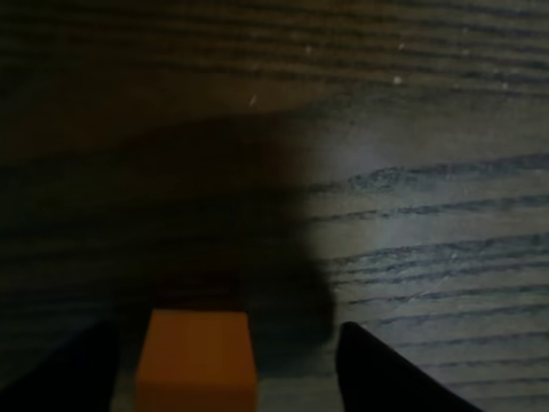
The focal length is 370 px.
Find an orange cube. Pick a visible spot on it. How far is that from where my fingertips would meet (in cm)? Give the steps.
Where the fingertips would meet: pixel (222, 344), depth ≈ 9.6 cm
Orange cube: pixel (196, 375), depth ≈ 7.5 cm
Forward = object depth - fingertip depth = 7.5 - 9.6 = -2.1 cm
Right of the fingertips ≈ -0.5 cm
Down from the fingertips ≈ -0.1 cm
Straight-line distance = sqrt(forward^2 + right^2 + down^2) = sqrt((-2.1)^2 + (-0.5)^2 + (-0.1)^2) = 2.2 cm
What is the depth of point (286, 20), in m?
0.079
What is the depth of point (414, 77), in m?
0.083
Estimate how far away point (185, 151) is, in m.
0.086
